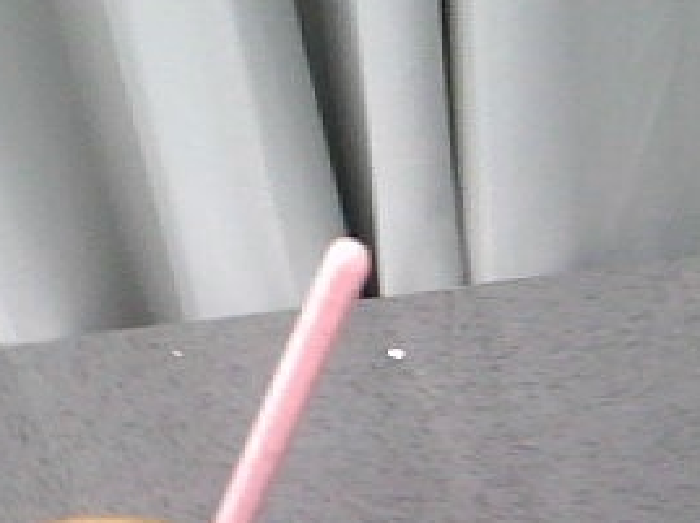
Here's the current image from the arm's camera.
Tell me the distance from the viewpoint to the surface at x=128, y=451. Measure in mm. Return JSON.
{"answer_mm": 544}
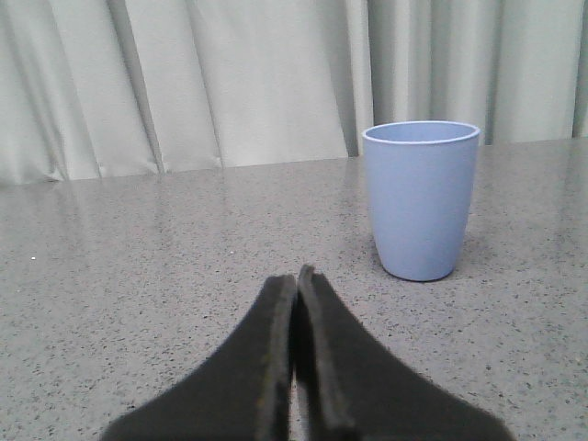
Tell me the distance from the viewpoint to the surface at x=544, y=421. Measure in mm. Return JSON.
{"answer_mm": 203}
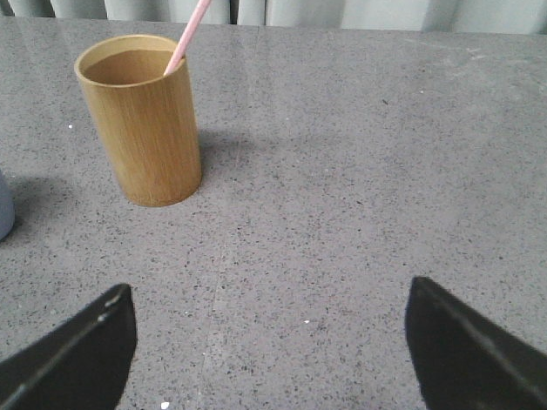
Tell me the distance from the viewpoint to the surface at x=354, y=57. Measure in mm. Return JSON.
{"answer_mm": 586}
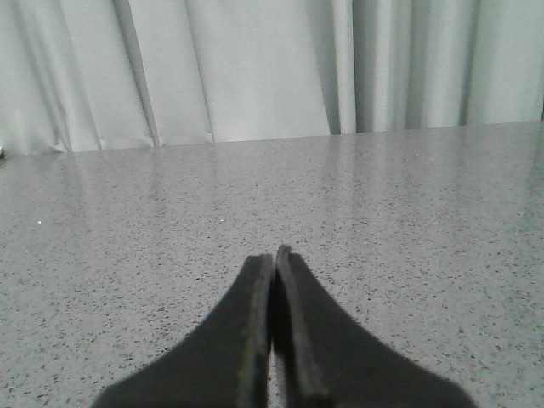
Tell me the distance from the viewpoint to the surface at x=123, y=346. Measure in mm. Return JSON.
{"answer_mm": 242}
